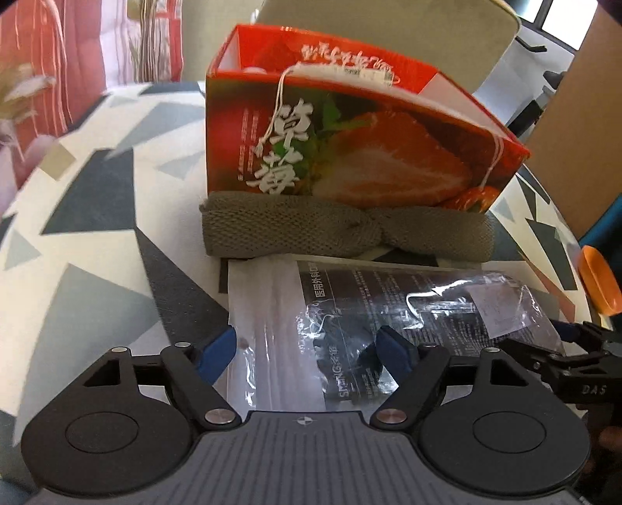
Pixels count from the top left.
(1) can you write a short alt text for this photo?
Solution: a black gripper faces a plastic packet, a grey-brown cloth and a red box on a geometric-patterned surface.
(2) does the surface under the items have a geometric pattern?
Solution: yes, it's covered in angular shapes in white, grey and dark tones.
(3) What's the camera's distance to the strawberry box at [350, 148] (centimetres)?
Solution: approximately 20.8 cm
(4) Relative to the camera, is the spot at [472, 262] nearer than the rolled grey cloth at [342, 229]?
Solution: nope
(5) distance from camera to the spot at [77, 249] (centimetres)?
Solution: approximately 19.3 cm
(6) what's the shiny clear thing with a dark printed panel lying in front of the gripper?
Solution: a plastic packet
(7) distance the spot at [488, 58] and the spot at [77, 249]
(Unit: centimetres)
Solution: approximately 67.5 cm
